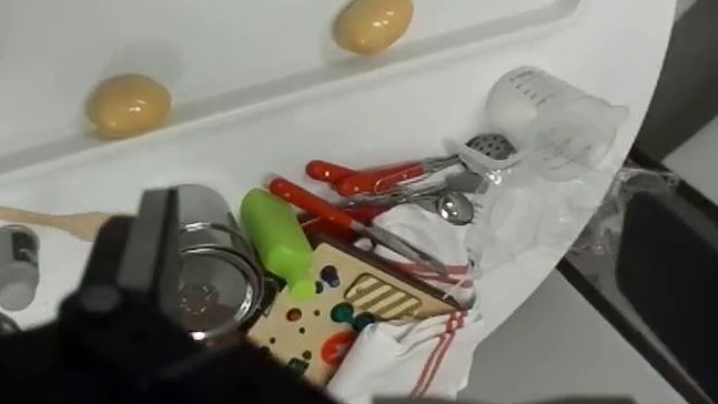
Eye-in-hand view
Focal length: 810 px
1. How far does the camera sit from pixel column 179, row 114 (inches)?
25.6 inches
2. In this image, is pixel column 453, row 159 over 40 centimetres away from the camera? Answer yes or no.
yes
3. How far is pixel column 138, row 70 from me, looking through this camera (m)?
0.622 metres
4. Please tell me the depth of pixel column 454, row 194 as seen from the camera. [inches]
31.4 inches
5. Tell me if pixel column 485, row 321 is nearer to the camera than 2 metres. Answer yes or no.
yes
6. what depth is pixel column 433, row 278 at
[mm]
837 millimetres
